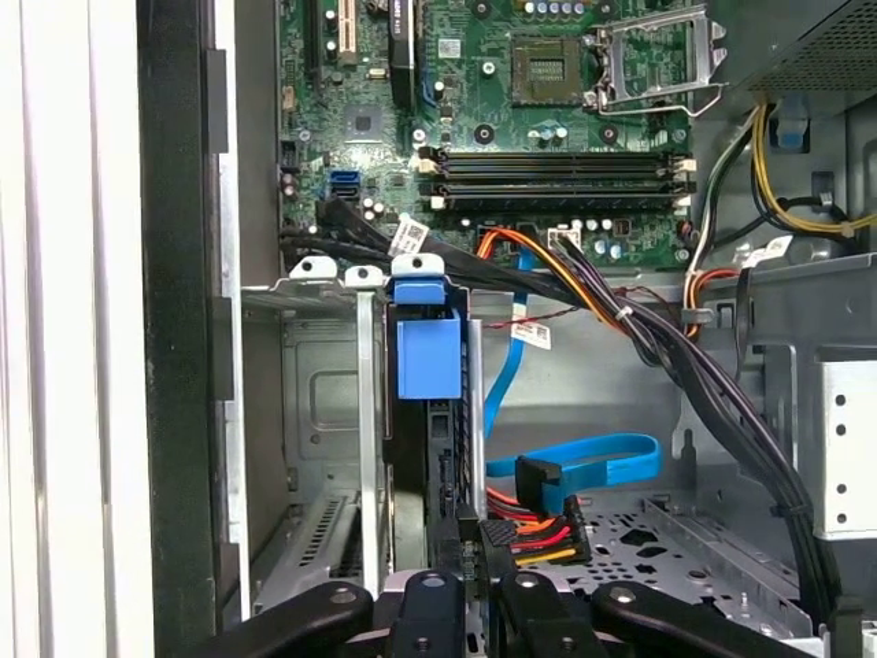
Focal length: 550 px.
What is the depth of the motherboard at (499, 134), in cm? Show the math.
Real size ≈ 24.4 cm
Opposite edges: (280, 134), (688, 134)
Apparent size = 688 − 280 = 408 px
Depth = focal length × real size / apparent size = 550 × 24.4 / 408 = 32.9 cm
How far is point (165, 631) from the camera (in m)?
0.161
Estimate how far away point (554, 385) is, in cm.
34.4
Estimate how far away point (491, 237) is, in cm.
29.0
